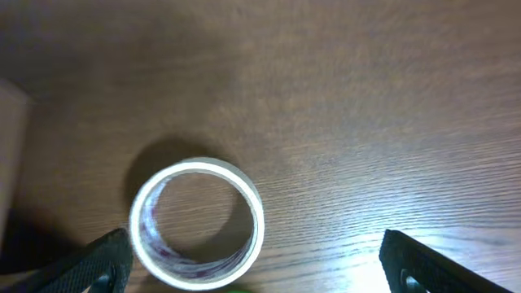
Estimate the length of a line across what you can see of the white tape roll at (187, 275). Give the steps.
Actual span ≈ 9.0 cm
Edge pixels: (131, 230), (263, 217)
Apparent span = sqrt((263 - 131)^2 + (230 - 217)^2) = 133 px
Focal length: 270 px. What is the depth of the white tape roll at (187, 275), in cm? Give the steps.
Distance from the camera = focal length * actual span / apparent span = 270 * 9.0 / 133 = 18.3 cm
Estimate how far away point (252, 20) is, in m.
0.189
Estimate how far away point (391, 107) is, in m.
0.196
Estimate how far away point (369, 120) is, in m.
0.196
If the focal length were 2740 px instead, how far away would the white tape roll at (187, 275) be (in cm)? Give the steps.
Distance from the camera = focal length * actual span / apparent span = 2740 * 9.0 / 133 = 185.4 cm
